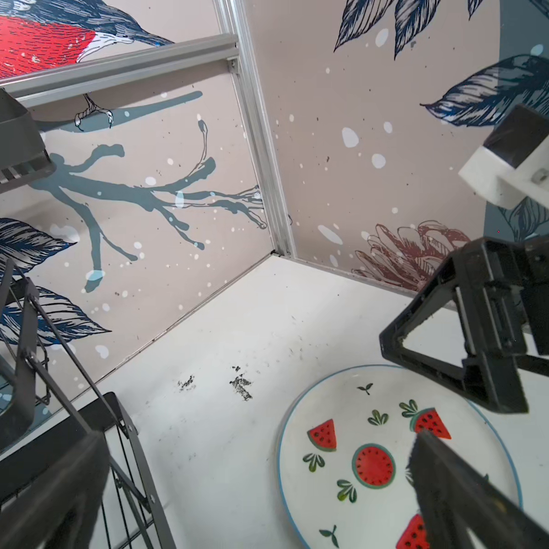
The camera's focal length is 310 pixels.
closer object to fingertips the cream plate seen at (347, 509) vs the black dish rack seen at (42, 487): the black dish rack
